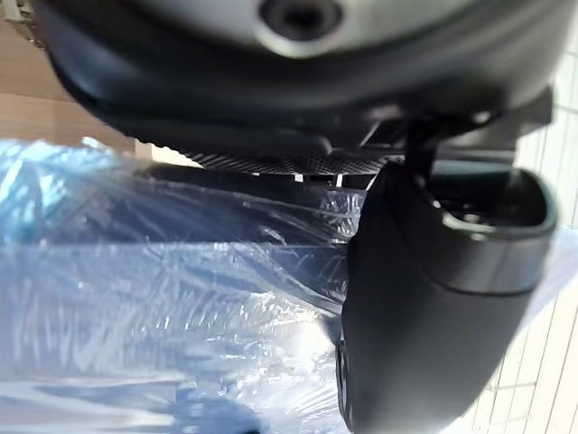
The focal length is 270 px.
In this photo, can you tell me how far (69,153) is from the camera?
0.08m

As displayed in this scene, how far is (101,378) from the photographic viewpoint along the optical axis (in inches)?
3.72

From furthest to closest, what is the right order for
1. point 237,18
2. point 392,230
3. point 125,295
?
point 125,295 > point 392,230 > point 237,18

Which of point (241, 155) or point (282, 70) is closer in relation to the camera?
point (282, 70)

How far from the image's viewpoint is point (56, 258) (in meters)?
0.07

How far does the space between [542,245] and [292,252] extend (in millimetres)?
60

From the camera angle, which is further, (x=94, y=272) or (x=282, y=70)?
(x=94, y=272)

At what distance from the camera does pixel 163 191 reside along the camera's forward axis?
0.08 metres

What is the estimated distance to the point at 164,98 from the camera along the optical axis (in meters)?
0.04

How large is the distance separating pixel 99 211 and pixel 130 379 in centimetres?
6.4

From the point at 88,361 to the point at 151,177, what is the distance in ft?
0.21

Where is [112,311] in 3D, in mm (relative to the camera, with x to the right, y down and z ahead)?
(-55, 24, 80)

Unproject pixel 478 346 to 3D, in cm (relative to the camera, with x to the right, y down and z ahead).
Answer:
(3.3, 2.2, 5.1)

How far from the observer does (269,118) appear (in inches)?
1.89

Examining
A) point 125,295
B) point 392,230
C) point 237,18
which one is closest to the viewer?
point 237,18

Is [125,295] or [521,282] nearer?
[521,282]

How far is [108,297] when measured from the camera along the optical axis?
0.08 meters

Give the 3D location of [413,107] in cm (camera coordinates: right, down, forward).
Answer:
(1.9, -2.1, 4.5)

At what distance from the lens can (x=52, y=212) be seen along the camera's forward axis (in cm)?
7.5

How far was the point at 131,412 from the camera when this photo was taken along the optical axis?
114 mm

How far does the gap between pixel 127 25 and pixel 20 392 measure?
120mm

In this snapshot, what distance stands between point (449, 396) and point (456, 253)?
0.04 meters

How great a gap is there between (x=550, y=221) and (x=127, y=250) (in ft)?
0.30
